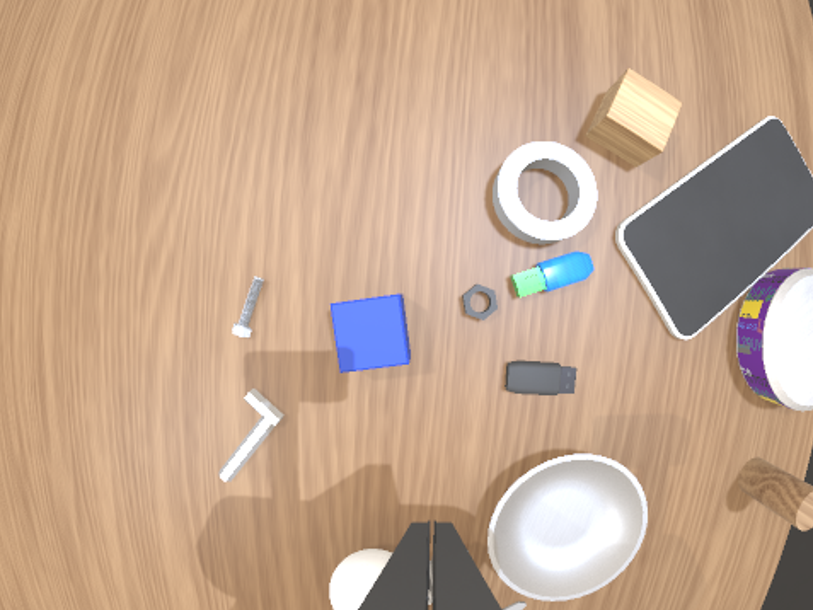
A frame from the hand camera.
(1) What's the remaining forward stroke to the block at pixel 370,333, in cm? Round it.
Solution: That'd be 9 centimeters.
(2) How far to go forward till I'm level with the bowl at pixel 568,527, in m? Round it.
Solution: 0.08 meters from the fingertips.
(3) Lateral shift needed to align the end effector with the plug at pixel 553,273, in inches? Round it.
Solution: It's 2 inches right.
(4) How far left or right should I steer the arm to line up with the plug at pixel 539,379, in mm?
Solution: 54 millimeters right.
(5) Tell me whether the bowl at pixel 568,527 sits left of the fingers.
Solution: No
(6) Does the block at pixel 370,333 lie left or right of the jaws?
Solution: That's left.
